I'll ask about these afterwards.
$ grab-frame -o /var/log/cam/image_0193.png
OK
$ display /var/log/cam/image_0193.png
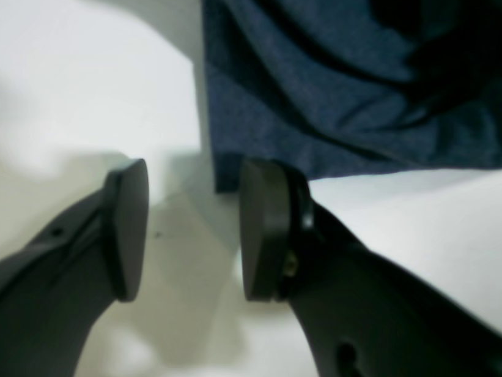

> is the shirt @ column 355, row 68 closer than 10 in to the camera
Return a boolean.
true
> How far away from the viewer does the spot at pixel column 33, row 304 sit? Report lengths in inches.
Roughly 2.2 in from the viewpoint.
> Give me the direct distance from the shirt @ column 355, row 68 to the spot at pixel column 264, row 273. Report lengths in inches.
3.2 in or so.
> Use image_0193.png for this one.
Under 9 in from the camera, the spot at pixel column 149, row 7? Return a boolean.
true
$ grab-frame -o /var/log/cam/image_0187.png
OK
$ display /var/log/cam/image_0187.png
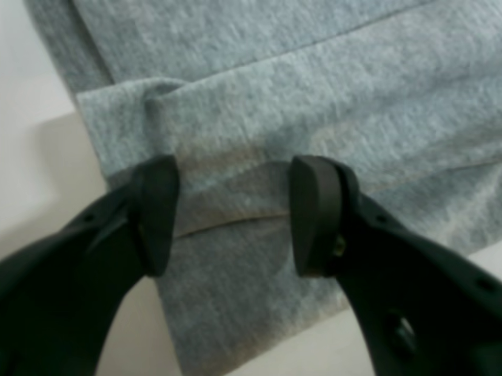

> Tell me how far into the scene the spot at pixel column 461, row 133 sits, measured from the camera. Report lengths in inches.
Close to 5.0 in.
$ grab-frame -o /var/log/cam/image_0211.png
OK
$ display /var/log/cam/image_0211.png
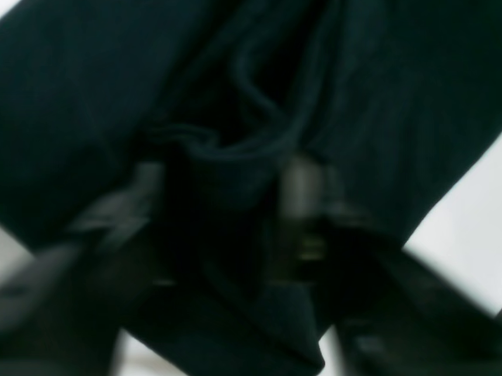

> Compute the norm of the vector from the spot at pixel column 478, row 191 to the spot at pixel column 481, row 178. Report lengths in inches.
Approximately 0.3 in.
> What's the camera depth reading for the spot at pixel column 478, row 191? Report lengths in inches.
Maybe 8.4 in.
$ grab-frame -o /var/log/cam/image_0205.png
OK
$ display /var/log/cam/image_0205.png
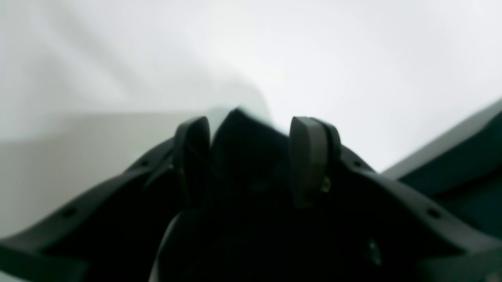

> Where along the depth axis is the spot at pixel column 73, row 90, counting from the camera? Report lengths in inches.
5.6 in or so.
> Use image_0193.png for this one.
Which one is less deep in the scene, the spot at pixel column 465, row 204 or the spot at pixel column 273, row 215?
The spot at pixel column 273, row 215 is closer to the camera.
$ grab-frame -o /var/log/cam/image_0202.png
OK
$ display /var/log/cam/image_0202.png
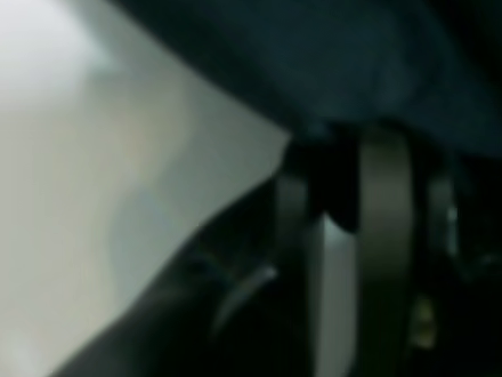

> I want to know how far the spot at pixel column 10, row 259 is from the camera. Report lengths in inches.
Estimated at 5.3 in.
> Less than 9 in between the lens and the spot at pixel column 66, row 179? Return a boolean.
true
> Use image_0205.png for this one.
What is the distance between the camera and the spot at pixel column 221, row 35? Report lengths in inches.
Roughly 6.1 in.
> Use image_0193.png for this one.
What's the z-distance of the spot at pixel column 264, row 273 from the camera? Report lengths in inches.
3.4 in from the camera.
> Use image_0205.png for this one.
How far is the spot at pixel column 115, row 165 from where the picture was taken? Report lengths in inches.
Somewhere near 5.8 in.
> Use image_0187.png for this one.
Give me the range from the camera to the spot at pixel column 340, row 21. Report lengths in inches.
4.6 in, roughly.
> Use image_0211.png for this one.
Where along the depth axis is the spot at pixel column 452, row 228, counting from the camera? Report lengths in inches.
I'd say 8.3 in.
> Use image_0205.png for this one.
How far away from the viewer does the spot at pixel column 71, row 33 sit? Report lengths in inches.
It's 5.4 in away.
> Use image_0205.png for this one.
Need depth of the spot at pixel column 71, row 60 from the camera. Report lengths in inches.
Around 5.5 in.
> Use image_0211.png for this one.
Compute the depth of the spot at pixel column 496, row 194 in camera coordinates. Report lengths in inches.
The camera is 8.5 in from the spot at pixel column 496, row 194.
